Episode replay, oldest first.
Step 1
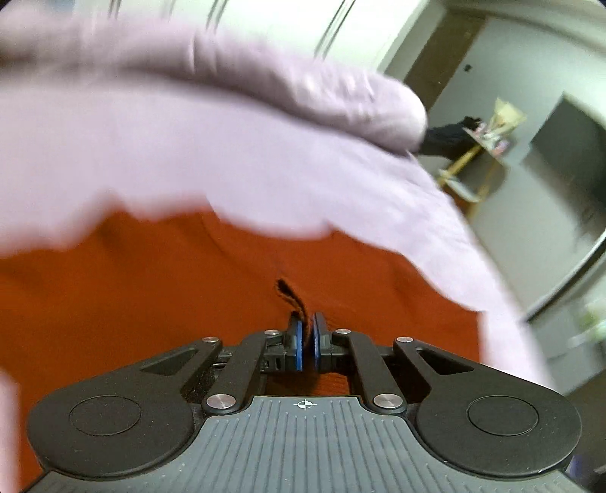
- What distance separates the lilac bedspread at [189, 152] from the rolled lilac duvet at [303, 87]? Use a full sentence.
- The direct distance between the lilac bedspread at [189, 152] and the rolled lilac duvet at [303, 87] works out to 40.5 cm.
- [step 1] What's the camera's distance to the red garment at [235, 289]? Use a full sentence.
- From the lens, the red garment at [235, 289] is about 24.3 cm away.
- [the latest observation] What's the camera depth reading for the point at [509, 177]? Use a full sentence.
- The point at [509, 177] has a depth from the camera of 163.8 cm.
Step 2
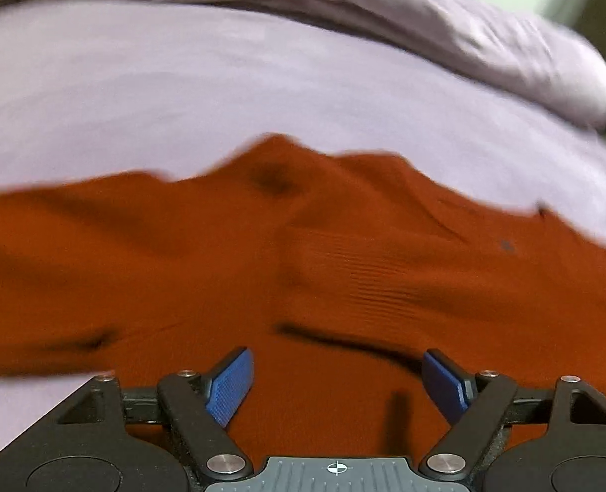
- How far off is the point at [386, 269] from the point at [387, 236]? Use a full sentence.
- The real-world distance between the point at [387, 236] and the point at [386, 269] is approximately 2.9 cm.
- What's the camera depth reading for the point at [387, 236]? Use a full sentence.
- From the look of it, the point at [387, 236] is 22.6 cm from the camera.
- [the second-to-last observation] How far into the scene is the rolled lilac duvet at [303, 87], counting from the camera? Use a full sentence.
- The camera sees the rolled lilac duvet at [303, 87] at a depth of 62.3 cm.
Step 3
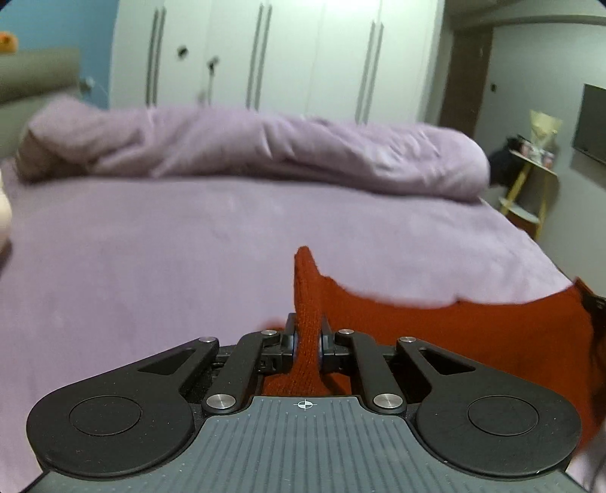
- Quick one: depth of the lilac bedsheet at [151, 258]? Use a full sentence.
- The lilac bedsheet at [151, 258] lies at roughly 38.2 cm from the camera.
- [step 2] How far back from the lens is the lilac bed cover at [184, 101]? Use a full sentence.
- Along the camera's viewing axis, the lilac bed cover at [184, 101] is 30.3 cm out.
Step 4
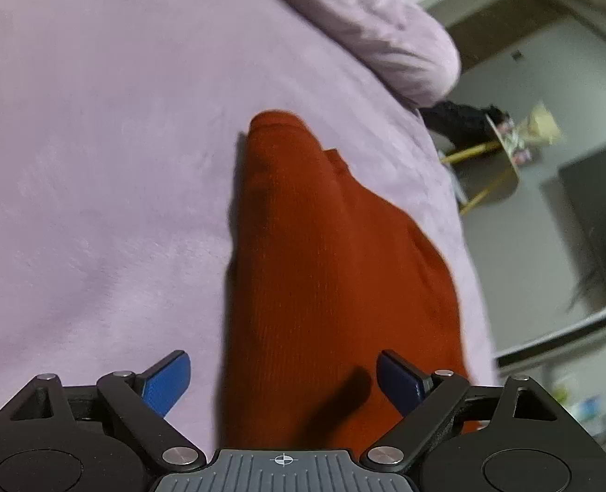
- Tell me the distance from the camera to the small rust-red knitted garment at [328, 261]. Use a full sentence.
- From the viewpoint of this photo, the small rust-red knitted garment at [328, 261] is 16.5 cm away.
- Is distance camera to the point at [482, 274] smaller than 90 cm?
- no
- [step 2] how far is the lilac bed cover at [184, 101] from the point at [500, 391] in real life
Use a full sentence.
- Measured in 3D, the distance from the point at [500, 391] to the lilac bed cover at [184, 101] is 31.8 cm.
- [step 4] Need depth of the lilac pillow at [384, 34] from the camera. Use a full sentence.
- The lilac pillow at [384, 34] lies at roughly 62.6 cm from the camera.
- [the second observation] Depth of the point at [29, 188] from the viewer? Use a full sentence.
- The picture puts the point at [29, 188] at a depth of 18.3 cm.
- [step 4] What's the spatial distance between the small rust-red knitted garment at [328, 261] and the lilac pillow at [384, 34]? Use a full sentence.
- The distance from the small rust-red knitted garment at [328, 261] to the lilac pillow at [384, 34] is 67.2 cm.
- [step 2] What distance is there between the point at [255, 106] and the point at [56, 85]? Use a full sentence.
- The real-world distance between the point at [255, 106] and the point at [56, 85] is approximately 21.2 cm.
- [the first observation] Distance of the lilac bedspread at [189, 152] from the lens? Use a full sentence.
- Relative to the camera, the lilac bedspread at [189, 152] sits at a depth of 36.4 cm.
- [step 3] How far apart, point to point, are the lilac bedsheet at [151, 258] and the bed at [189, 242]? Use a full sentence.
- The Euclidean distance from the lilac bedsheet at [151, 258] to the bed at [189, 242] measures 7.1 cm.
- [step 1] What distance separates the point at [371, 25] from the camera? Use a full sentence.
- The depth of the point at [371, 25] is 146.1 cm.
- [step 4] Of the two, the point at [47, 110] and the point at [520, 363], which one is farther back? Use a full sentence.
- Between the point at [47, 110] and the point at [520, 363], the object deeper in the scene is the point at [520, 363].
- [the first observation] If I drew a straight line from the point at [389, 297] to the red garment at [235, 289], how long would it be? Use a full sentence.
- distance from the point at [389, 297] to the red garment at [235, 289] is roughly 18.6 cm
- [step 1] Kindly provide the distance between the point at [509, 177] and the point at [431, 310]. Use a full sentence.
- The direct distance between the point at [509, 177] and the point at [431, 310] works out to 197.7 cm.
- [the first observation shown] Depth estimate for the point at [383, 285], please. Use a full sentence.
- Relative to the camera, the point at [383, 285] sits at a depth of 33.7 cm.
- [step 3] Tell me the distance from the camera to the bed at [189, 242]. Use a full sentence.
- The bed at [189, 242] sits 43.2 cm from the camera.
